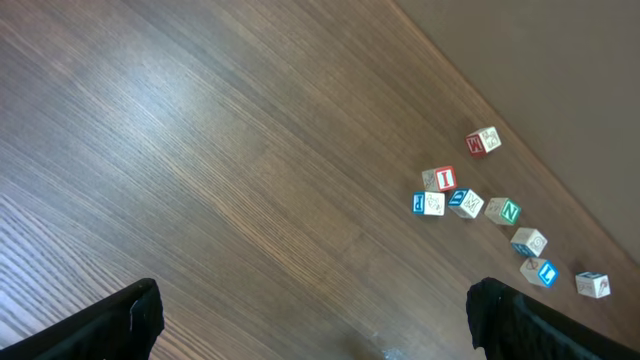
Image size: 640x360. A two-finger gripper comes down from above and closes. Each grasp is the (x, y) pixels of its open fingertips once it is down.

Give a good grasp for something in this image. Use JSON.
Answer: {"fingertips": [[579, 269], [584, 298]]}

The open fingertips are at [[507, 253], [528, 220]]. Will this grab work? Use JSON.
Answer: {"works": true}

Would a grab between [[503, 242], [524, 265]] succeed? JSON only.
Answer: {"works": false, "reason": "slips"}

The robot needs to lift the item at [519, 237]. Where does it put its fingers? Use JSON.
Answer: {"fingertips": [[518, 261], [529, 223]]}

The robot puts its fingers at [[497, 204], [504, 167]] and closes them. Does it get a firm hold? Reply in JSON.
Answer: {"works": false, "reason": "finger_hits_object"}

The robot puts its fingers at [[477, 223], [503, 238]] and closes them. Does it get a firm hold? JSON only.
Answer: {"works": false, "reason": "misses"}

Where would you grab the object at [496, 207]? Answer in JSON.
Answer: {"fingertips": [[496, 192], [497, 230]]}

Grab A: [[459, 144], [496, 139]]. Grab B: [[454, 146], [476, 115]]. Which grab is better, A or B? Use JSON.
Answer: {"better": "A", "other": "slips"}

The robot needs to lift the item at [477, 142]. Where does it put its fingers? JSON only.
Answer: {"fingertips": [[471, 123], [487, 158]]}

